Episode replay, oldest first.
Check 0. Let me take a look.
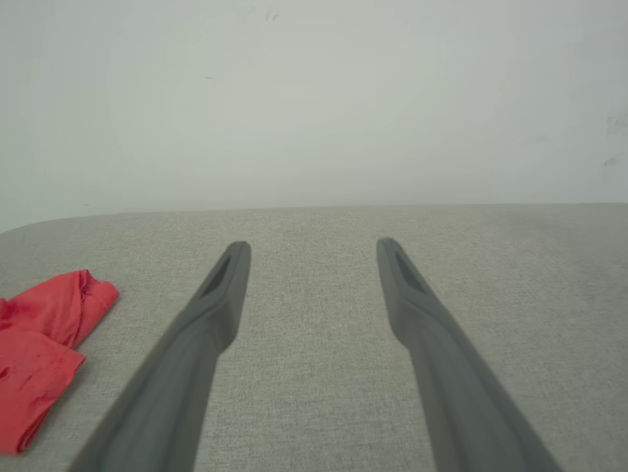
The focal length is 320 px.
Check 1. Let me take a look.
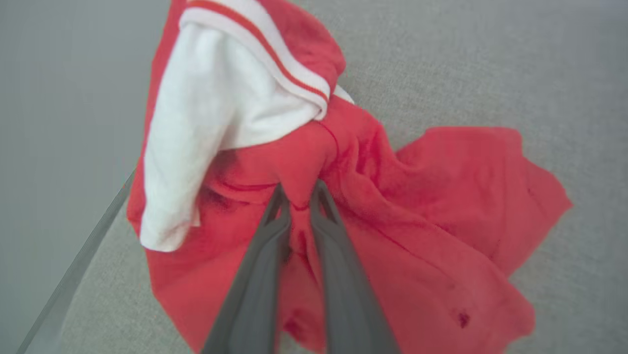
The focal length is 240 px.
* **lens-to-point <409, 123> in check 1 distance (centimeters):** 18
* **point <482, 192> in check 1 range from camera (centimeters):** 13
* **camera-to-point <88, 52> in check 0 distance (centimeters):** 50
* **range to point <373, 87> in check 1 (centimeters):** 19
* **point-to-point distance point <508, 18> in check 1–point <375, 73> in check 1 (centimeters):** 14
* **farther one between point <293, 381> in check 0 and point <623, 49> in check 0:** point <623, 49> in check 0
